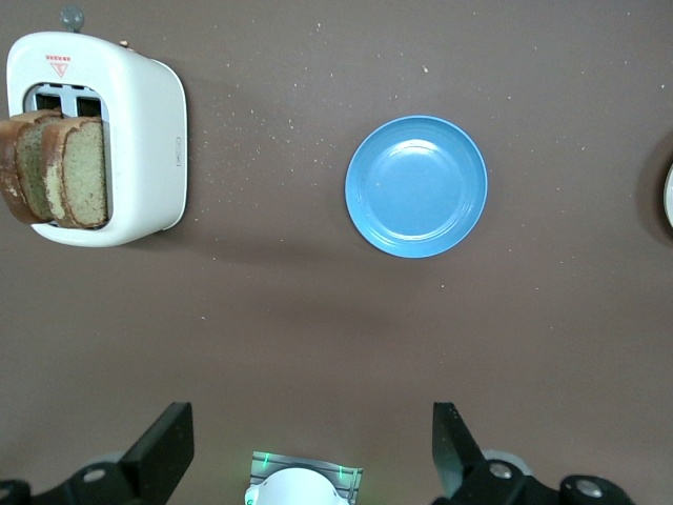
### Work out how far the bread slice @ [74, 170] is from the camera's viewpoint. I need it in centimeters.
38.5

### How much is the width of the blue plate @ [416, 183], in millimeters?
195

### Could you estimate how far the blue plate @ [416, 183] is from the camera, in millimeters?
582

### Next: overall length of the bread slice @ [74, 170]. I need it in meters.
0.104

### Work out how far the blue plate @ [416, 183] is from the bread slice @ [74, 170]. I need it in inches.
16.3

